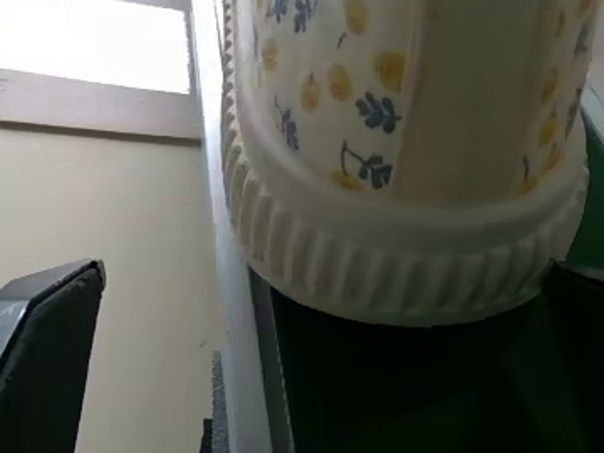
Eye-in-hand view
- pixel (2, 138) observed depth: 230 millimetres
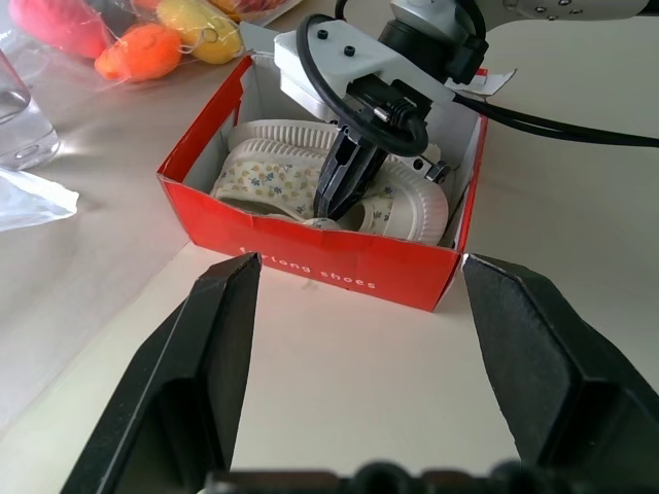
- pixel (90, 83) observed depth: 353 millimetres
